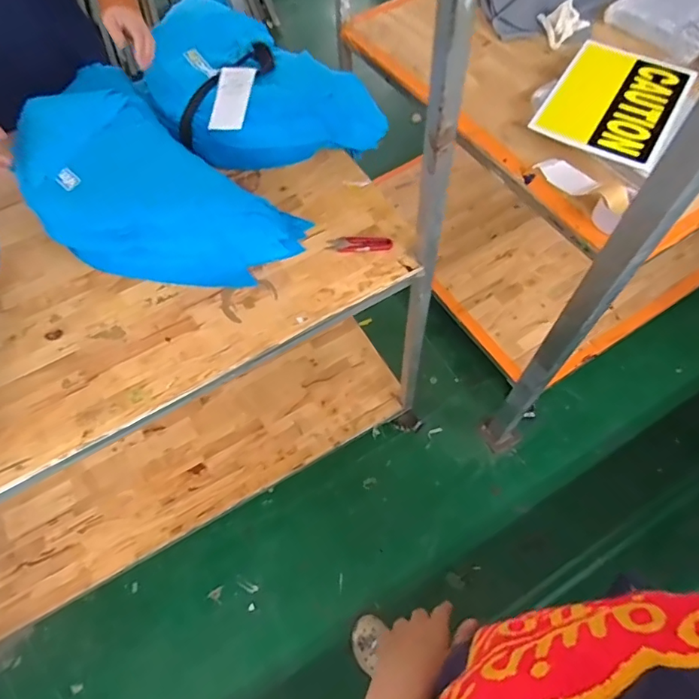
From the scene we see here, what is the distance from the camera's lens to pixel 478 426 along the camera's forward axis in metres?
1.546

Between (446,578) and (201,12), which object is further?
(446,578)

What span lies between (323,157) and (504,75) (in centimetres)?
56.0

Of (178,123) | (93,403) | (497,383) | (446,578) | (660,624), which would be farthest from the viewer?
(497,383)

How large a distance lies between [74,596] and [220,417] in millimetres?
586

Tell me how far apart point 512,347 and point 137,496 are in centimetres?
117.7

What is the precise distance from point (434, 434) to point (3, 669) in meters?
1.348

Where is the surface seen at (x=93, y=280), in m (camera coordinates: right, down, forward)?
(-0.460, -0.124, 0.870)

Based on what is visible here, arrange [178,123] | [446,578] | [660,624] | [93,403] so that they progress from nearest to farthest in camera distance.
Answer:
[660,624]
[93,403]
[178,123]
[446,578]

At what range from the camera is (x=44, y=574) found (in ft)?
4.236

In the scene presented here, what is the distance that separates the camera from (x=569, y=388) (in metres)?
1.575

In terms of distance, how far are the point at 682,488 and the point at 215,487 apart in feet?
4.712

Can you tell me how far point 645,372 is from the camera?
157.7cm

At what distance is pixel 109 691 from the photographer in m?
1.294

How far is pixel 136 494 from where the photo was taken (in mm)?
1333

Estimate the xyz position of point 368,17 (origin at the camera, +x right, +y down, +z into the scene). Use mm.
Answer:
(50, -892, 1307)

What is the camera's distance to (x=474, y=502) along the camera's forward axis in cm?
150.8

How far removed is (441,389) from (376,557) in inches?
21.61

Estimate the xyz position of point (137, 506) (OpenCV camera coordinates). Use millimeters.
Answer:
(-579, 427, 1325)

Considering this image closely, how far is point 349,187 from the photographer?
94.3 cm

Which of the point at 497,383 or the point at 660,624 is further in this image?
the point at 497,383

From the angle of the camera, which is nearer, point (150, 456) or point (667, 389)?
point (150, 456)

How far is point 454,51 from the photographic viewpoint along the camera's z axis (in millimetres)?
532
